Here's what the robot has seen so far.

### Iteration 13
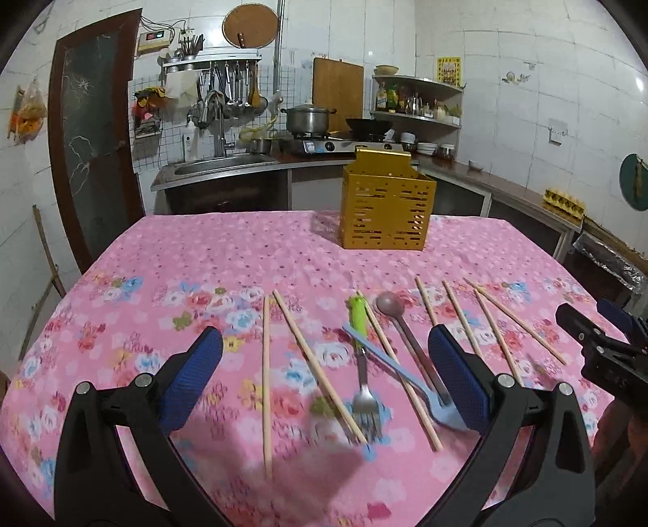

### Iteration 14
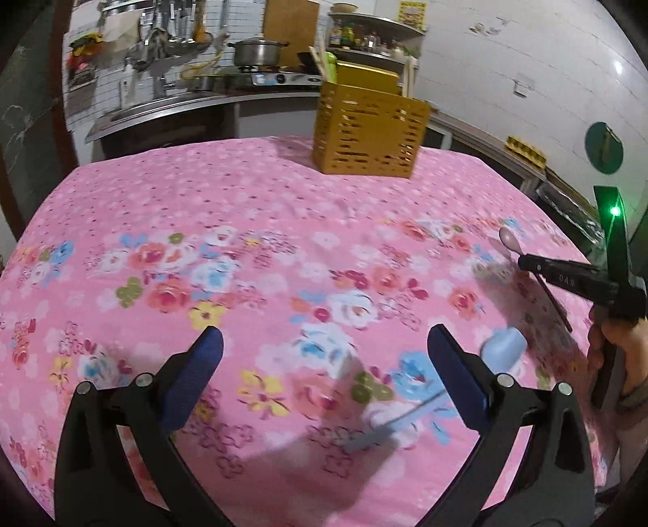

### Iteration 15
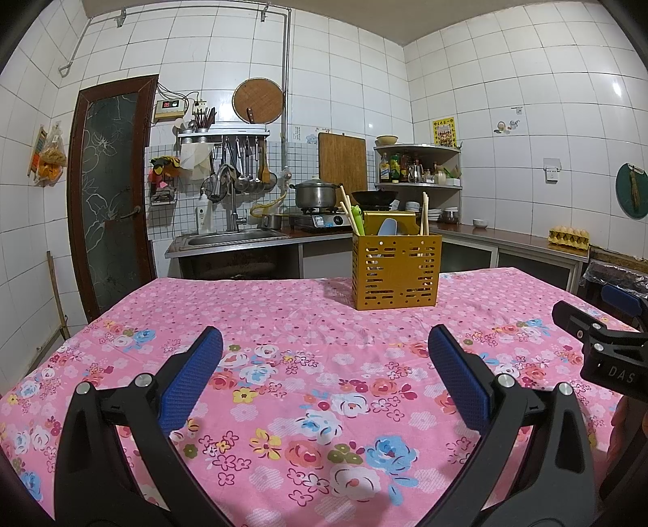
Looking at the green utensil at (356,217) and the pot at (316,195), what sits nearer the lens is the green utensil.
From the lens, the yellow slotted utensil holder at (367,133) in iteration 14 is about 12.2 in away.
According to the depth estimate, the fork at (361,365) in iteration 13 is 8.9 in from the camera.
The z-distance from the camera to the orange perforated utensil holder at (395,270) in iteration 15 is 16.3 in.
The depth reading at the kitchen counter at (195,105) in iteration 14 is 27.9 in.
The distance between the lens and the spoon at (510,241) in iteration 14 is 10.0 in.
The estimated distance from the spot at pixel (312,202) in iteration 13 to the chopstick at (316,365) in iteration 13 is 44.8 in.
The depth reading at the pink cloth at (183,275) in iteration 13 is 13.2 in.
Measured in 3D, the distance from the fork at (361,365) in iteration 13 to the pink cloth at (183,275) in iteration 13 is 11.2 in.
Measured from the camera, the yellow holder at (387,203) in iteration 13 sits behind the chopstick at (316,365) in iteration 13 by 6.8 in.
